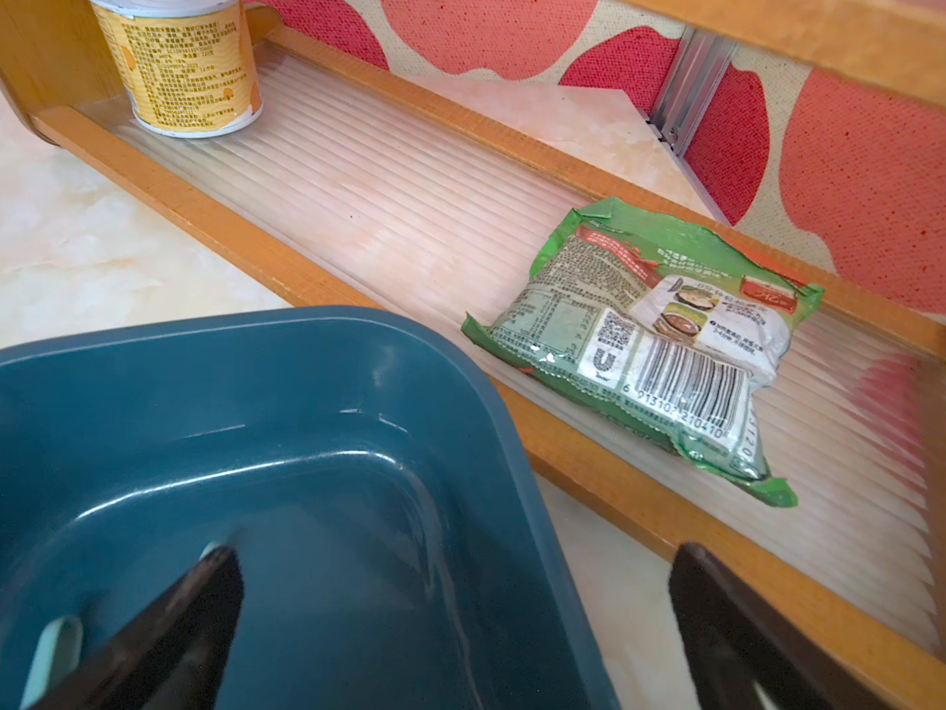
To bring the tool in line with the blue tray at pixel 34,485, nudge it left.
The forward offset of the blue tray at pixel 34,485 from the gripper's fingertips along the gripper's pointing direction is 35 mm.
